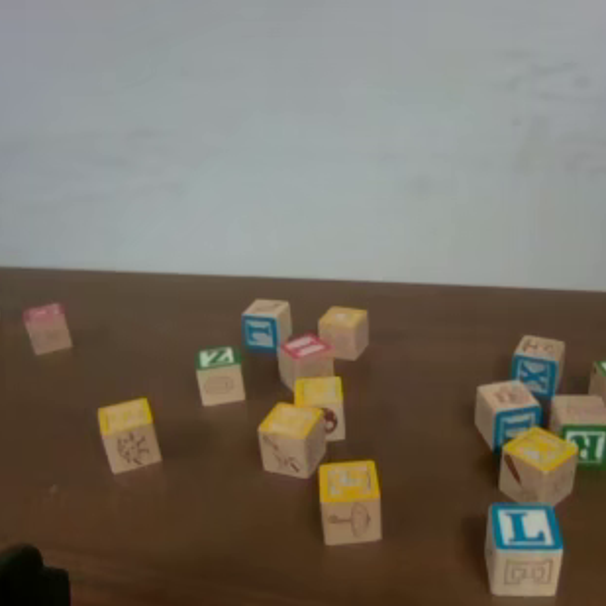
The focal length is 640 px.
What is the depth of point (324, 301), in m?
0.616
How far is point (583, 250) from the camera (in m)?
0.592
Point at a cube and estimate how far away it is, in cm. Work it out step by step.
Location: (291, 430)
Edges: (292, 406), (292, 475)
Apparent span = 475 - 406 = 69 px
Actual span ≈ 4.2 cm
Distance = focal length · actual span / apparent span = 640 · 4.2 / 69 = 39.0 cm
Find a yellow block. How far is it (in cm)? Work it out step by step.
Location: (348, 479)
Edges: (320, 483), (377, 480)
Apparent span = √((377 - 320)² + (483 - 480)²) = 57 px
Actual span ≈ 3.0 cm
Distance = focal length · actual span / apparent span = 640 · 3.0 / 57 = 33.7 cm
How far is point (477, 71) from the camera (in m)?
0.537
